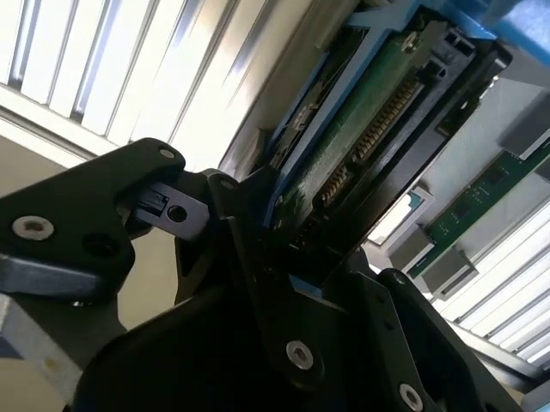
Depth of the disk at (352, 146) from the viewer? Around 102 millimetres.
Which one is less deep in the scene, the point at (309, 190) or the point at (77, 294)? The point at (77, 294).
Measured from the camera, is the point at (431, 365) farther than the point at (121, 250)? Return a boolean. True
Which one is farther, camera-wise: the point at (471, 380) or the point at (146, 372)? The point at (471, 380).
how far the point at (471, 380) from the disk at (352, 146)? Around 69 millimetres.
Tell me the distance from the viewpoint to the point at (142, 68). Around 219 millimetres.
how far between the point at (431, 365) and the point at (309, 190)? Around 62 millimetres.
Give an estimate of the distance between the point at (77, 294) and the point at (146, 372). Around 21 millimetres.
